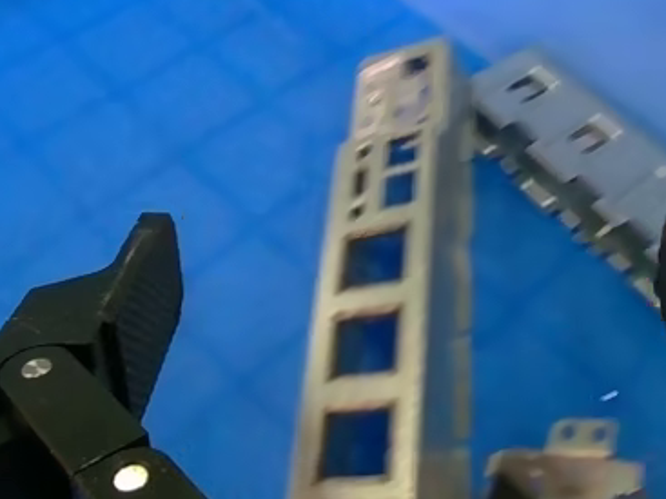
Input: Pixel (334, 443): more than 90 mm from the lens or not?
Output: Yes.
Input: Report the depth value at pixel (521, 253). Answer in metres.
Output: 0.210 m.
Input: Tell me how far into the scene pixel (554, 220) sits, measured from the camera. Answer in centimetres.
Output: 21.6 cm.
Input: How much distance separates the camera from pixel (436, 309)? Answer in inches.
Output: 6.5 in.
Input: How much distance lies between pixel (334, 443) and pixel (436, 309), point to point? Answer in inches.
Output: 1.3 in.
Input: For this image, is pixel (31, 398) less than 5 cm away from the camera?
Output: No.
